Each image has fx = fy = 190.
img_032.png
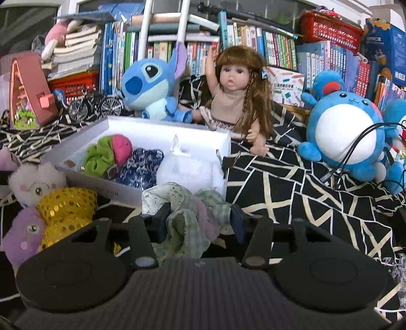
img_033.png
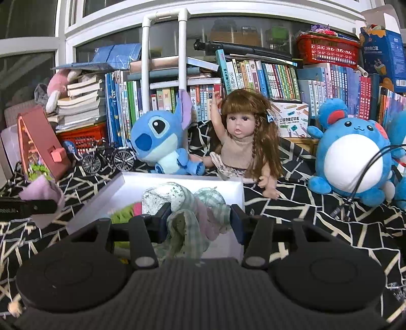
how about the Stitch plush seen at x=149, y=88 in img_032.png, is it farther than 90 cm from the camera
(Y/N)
N.
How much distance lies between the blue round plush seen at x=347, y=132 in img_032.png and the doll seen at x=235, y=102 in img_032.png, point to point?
25.4 cm.
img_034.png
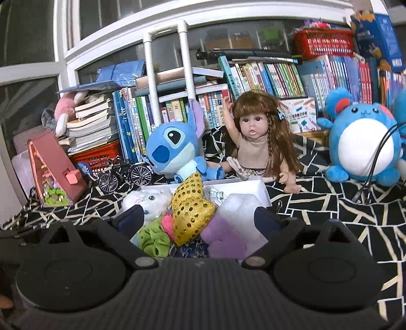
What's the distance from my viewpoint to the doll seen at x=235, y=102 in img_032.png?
39.7 cm.
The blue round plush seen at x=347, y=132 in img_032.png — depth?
29.3 cm.
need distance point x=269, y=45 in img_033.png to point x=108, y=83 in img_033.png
61.6 cm.
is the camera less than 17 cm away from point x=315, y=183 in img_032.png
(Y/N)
N.
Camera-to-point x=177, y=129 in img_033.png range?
43.0 cm.
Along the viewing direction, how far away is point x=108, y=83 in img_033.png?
47.4 cm.
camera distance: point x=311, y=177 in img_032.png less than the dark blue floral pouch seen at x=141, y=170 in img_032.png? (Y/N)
N.
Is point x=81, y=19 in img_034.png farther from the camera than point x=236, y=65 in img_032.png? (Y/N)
Y.
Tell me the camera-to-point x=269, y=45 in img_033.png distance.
62.5 cm.
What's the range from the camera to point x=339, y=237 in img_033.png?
24.9 cm.
